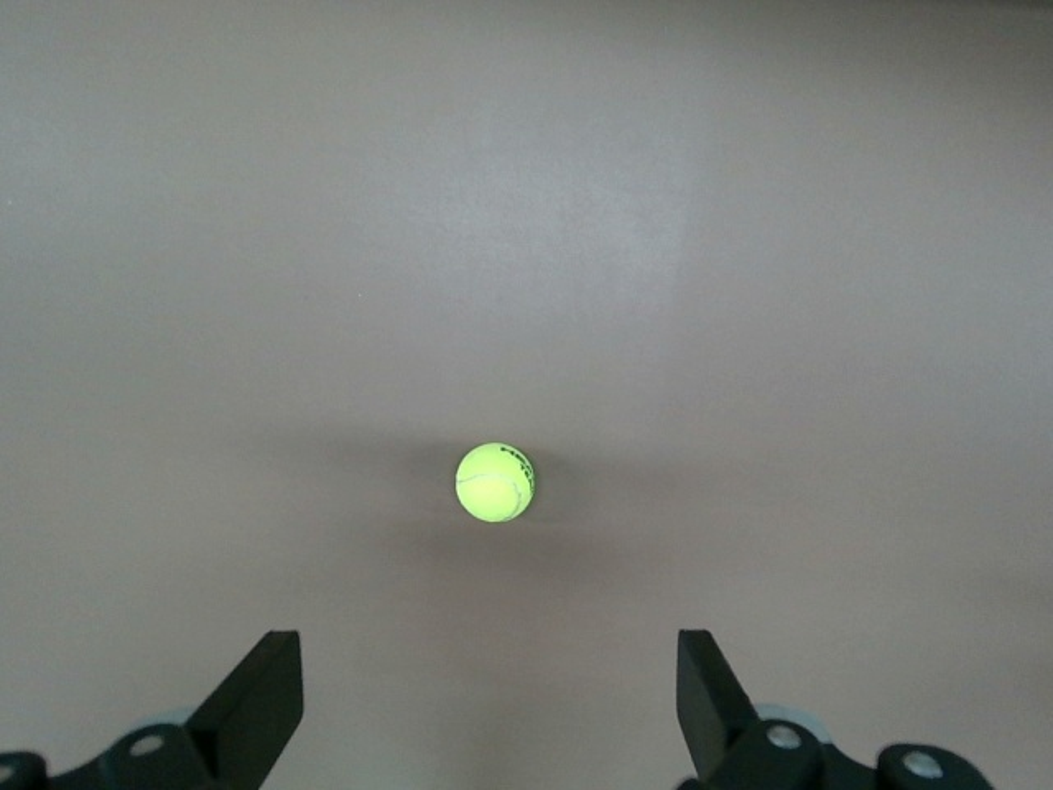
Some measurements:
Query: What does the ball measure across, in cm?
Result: 6.2 cm
